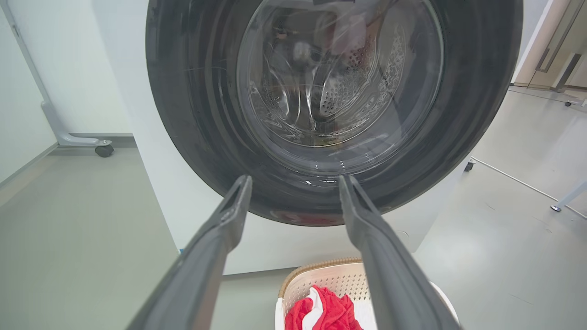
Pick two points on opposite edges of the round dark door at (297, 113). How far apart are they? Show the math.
Real span: about 48.9 cm
Opposite edges: (158, 113), (496, 113)
Span in pixels = 496 - 158 = 338 px
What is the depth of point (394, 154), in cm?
39.8
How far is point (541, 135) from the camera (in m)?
1.759
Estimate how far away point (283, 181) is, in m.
0.388
